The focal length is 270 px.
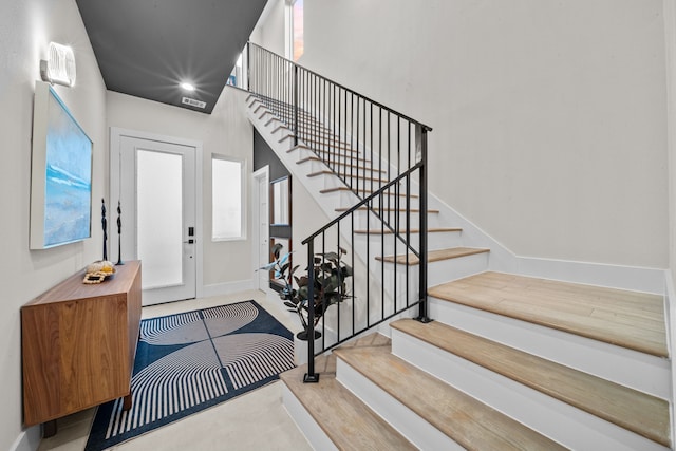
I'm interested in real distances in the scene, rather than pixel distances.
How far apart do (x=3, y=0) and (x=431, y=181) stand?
305 centimetres

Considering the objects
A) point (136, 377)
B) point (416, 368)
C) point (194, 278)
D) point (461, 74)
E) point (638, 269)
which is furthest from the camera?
point (194, 278)

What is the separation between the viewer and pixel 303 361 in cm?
191

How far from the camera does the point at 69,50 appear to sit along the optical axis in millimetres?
1735

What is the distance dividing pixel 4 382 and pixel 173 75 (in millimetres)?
3120

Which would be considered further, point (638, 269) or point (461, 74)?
point (461, 74)

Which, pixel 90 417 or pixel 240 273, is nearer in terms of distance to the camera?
pixel 90 417

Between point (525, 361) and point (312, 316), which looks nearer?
point (525, 361)

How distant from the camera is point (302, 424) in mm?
1503

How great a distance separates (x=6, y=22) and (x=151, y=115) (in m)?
2.81

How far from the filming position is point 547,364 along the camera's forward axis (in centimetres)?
117

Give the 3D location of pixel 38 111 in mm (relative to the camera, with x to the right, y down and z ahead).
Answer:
(-1540, -587, 1390)

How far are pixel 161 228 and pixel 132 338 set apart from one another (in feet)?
7.51

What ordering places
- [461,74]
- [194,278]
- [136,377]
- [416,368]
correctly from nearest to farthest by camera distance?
[416,368] → [136,377] → [461,74] → [194,278]

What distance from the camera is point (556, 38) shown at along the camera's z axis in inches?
80.2

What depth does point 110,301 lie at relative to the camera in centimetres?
151

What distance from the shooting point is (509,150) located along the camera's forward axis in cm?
231

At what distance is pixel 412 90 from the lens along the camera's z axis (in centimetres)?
314

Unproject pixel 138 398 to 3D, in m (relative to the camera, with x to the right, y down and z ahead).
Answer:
(-1.33, 1.16, 1.81)

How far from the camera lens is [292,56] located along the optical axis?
5738mm

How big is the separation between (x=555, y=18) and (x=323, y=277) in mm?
2597

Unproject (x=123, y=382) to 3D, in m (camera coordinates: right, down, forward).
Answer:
(-1.22, 0.89, 1.53)

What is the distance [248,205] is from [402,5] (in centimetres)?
347
